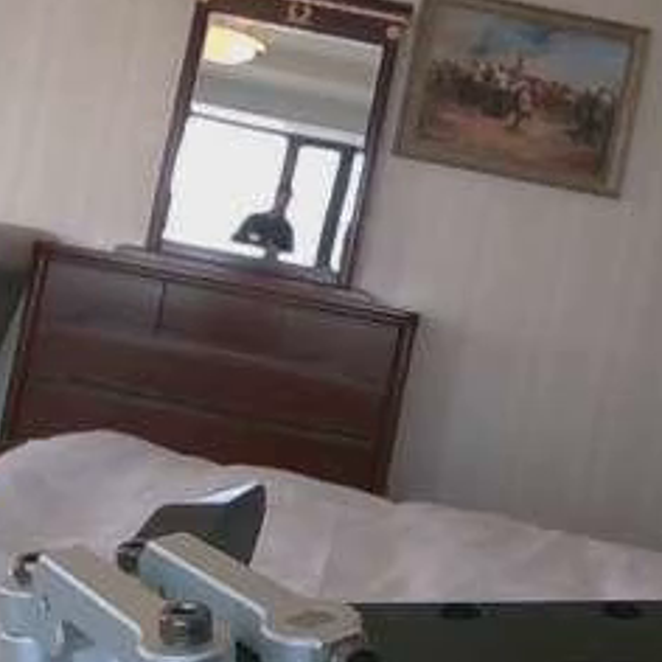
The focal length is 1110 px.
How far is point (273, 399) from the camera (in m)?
3.169
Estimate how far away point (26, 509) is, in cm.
131.5
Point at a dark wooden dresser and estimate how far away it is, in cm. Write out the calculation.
Position in the image: (214, 363)
Endpoints: (19, 337), (402, 394)
Size in pixels = sqrt((402 - 19)**2 + (394 - 337)**2) = 387 px
Actual size ~ 109.8 cm
Depth = focal length * actual size / size in pixels = 1110 * 109.8 / 387 = 314.9 cm
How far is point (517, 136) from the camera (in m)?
3.679
